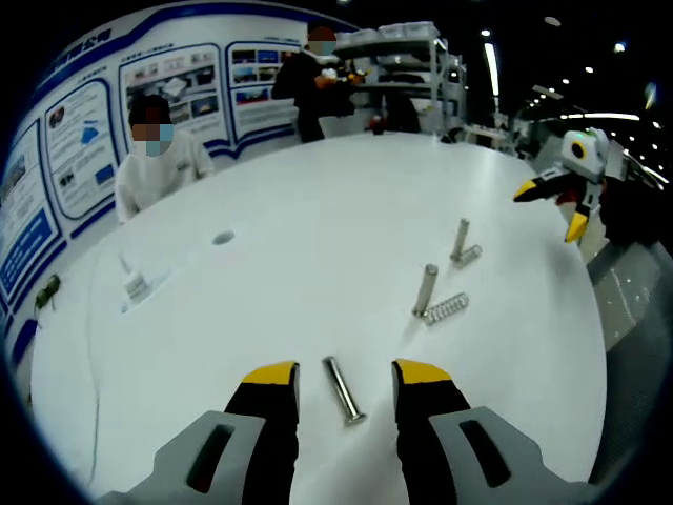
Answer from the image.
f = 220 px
nearer the camera, point <488, 325> or point <182, 307> = point <488, 325>
farther of point <181, 254> and point <220, 325> = point <181, 254>
point <506, 302> range from camera (meters) = 0.20
point <497, 371> depth (meters) = 0.14
viewer distance to point <320, 416> (meters) = 0.14
point <320, 416> to point <182, 307> dist (meters) = 0.21
